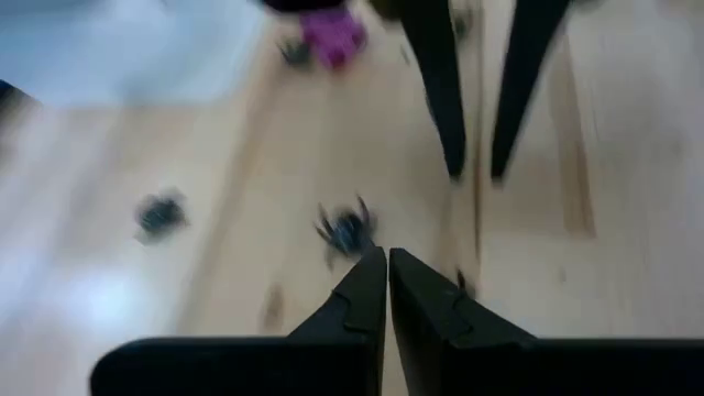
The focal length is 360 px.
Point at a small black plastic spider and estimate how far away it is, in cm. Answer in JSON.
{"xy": [345, 235], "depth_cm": 15.9}
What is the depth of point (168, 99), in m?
0.239
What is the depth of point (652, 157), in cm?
14.9
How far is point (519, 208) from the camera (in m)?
0.151
